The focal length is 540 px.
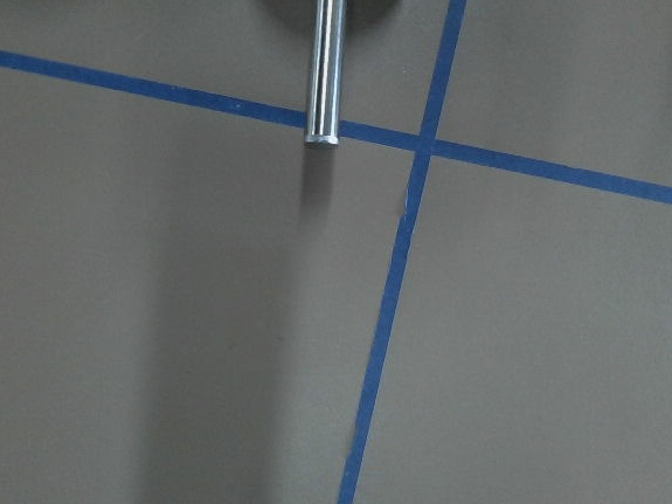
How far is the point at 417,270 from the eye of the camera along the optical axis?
34.0cm

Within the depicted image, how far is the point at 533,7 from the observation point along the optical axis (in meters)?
0.325

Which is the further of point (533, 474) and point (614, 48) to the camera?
point (533, 474)

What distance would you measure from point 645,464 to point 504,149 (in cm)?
21.8

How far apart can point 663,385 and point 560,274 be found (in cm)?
9.5

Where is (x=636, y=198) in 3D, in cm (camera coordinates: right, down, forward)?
(18.4, -3.3, 33.2)

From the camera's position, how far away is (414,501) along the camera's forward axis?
1.156 feet

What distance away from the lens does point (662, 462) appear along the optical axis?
345 mm

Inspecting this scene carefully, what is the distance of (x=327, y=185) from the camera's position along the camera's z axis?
13.31 inches

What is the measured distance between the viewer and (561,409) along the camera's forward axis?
34.4 cm

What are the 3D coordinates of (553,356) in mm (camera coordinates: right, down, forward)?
(136, 65, 342)

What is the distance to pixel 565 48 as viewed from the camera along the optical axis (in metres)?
0.327

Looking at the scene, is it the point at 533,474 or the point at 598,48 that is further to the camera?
the point at 533,474

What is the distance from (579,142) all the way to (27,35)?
352mm

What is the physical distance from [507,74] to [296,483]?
29.1 cm

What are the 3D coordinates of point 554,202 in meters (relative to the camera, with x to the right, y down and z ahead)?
(0.135, -0.030, 0.334)

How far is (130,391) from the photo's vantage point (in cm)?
35.3

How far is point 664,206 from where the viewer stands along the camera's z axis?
0.332 m

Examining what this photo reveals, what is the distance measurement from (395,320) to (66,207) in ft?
0.734

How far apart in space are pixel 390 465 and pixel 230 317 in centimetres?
14.0
